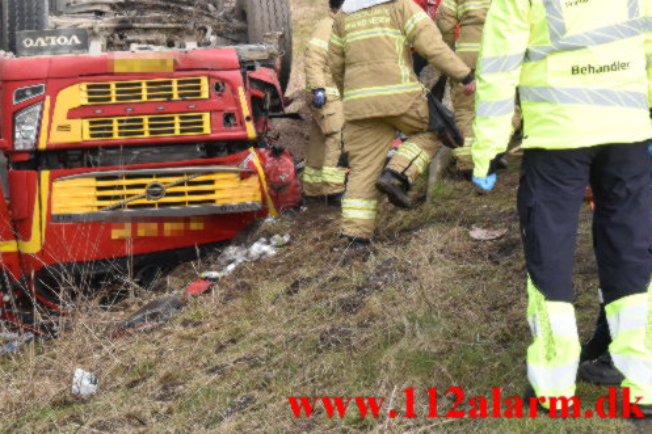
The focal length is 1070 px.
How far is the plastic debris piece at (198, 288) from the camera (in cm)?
618.8
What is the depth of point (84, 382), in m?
4.734
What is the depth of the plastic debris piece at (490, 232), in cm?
541.4
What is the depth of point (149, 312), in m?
5.801
